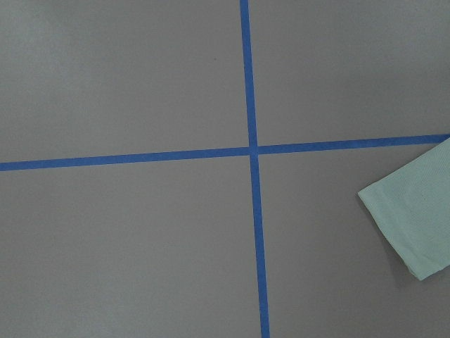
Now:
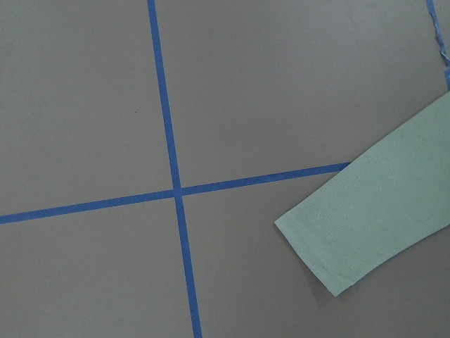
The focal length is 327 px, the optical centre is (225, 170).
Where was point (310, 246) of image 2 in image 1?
[396, 223]
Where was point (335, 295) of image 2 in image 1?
[421, 279]
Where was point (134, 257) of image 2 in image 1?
[204, 213]
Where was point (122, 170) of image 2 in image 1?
[197, 122]
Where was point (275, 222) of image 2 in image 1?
[359, 193]
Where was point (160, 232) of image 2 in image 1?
[232, 190]
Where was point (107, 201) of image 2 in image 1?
[179, 153]
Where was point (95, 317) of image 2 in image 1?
[161, 270]
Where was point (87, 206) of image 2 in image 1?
[159, 157]
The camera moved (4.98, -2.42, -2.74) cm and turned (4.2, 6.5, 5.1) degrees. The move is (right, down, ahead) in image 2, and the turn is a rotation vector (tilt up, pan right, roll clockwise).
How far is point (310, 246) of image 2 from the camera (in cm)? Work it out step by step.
Match in image 1: (396, 223)
Lens distortion: small
Corrected for the turn = (396, 223) rotated by (-4.2, -6.5, -5.1) degrees = (358, 231)
Disparity in x = 358 - 310 = 48 px
Pixels from centre = 358 - 225 = 133 px
Depth = (focal length * move right - pixels from centre * move ahead) / disparity = (327 * 4.98 - 133 * (-2.74)) / 48 = (1628.46 - (-364.42)) / 48 = 1992.88 / 48 = 41.5 cm
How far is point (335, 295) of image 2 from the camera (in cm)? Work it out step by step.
Match in image 1: (421, 279)
Lens distortion: small
Corrected for the turn = (421, 279) rotated by (-4.2, -6.5, -5.1) degrees = (387, 283)
Disparity in x = 387 - 335 = 52 px
Pixels from centre = 387 - 225 = 162 px
Depth = (focal length * move right - pixels from centre * move ahead) / disparity = (327 * 4.98 - 162 * (-2.74)) / 52 = (1628.46 - (-443.88)) / 52 = 2072.34 / 52 = 39.9 cm
